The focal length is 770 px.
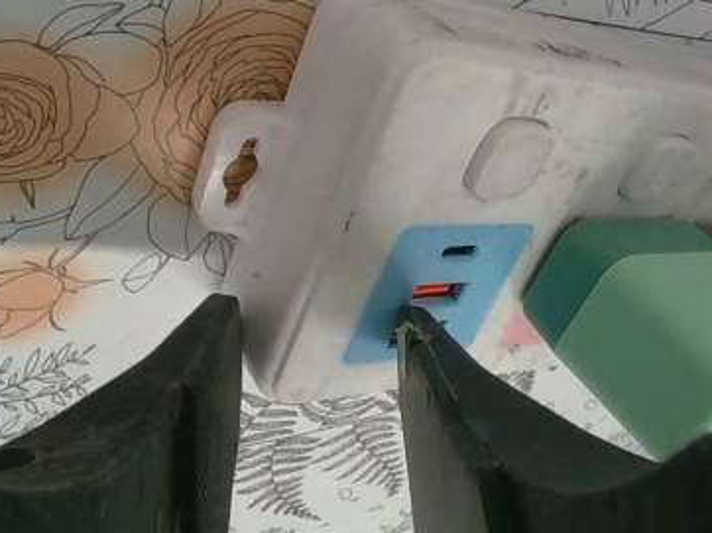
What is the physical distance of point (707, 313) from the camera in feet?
0.46

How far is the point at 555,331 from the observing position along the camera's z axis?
15.9 cm

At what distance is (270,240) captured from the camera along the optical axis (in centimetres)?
14.2

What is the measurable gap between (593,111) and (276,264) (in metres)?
0.06

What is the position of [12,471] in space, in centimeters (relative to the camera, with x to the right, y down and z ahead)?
(-3.1, 1.8, 6.9)

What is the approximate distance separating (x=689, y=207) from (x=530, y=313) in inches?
1.74

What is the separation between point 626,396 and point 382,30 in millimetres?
81

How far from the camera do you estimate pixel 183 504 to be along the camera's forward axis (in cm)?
9.1

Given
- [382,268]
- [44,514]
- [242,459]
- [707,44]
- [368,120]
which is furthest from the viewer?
[242,459]

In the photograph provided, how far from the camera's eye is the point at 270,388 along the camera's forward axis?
148 mm

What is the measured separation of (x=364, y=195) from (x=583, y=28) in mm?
69

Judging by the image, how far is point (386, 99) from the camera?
116mm

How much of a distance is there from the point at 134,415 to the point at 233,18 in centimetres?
7.0

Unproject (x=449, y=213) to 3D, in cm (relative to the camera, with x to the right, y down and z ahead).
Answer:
(1.6, -1.0, 13.7)

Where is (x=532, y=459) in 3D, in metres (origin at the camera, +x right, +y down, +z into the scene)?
(0.017, 0.018, 0.076)

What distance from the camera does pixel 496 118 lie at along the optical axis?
12.7 centimetres

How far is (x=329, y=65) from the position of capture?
12.6cm

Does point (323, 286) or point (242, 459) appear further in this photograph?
point (242, 459)

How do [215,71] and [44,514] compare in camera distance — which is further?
[215,71]

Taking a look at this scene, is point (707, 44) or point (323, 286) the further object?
point (707, 44)

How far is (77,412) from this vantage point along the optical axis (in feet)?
0.30

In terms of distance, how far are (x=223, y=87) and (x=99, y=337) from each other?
0.06 metres

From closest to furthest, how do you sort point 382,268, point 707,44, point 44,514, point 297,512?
point 44,514
point 382,268
point 707,44
point 297,512
